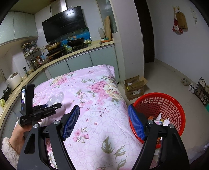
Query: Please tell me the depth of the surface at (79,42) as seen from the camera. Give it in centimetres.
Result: 114.8cm
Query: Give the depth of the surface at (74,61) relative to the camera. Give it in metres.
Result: 1.094m
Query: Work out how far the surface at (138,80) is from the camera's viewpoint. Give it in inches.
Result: 40.7in
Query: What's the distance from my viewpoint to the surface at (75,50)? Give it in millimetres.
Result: 1110mm
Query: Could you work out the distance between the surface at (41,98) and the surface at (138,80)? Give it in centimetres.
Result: 109.6cm
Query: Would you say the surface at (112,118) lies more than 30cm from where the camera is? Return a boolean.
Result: False
